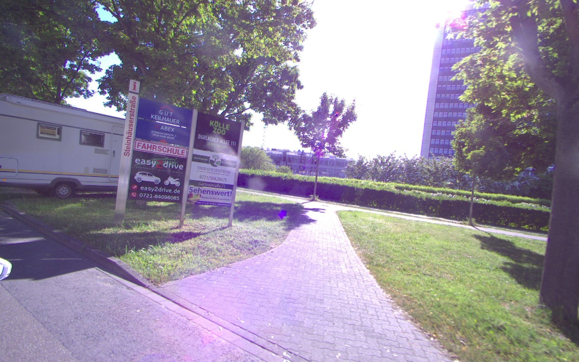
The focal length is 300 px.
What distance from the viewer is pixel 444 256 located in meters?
7.81

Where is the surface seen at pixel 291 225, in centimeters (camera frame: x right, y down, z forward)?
(1, 118, 1001)

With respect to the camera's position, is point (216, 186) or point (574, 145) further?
point (216, 186)

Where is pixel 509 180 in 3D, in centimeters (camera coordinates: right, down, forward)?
(779, -28, 1061)

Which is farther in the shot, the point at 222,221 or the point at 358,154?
the point at 358,154

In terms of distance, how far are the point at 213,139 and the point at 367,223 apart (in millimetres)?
7748

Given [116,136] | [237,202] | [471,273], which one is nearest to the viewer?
[471,273]

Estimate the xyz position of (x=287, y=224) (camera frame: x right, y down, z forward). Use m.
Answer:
(-0.10, 1.16, 10.21)

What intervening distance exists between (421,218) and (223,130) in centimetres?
1477

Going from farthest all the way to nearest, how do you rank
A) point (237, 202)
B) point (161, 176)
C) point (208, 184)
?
point (237, 202)
point (208, 184)
point (161, 176)

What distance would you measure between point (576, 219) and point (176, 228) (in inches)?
295

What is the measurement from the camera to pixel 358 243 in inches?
334

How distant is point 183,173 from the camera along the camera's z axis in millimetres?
7254

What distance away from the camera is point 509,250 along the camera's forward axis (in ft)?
34.6

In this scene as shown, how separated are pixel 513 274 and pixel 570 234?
323 cm

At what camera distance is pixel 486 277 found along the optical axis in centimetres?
607

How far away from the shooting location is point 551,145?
816 centimetres

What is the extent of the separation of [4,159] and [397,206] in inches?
862

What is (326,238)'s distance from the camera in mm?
8533

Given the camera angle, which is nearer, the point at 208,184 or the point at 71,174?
the point at 208,184

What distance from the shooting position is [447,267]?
6613mm

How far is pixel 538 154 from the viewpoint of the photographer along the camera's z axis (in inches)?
341

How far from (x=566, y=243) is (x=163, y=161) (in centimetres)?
746
